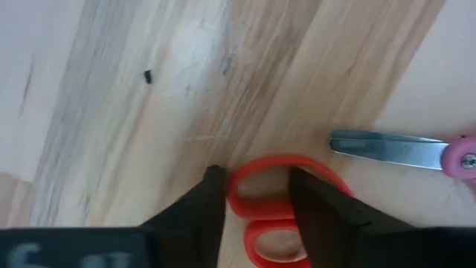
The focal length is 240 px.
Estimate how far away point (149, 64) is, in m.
0.099
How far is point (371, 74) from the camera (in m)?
0.095
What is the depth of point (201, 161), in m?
0.105
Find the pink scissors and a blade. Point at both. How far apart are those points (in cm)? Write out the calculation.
Pink scissors: pixel (412, 151), depth: about 9.6 cm
Blade: pixel (397, 149), depth: about 9.5 cm
Offset in the image plane: about 0.6 cm
Depth offset = 9.6 - 9.5 = 0.1 cm
Straight-line distance = sqrt(offset in the image plane^2 + depth offset^2) = sqrt(0.6^2 + 0.1^2) = 0.6 cm
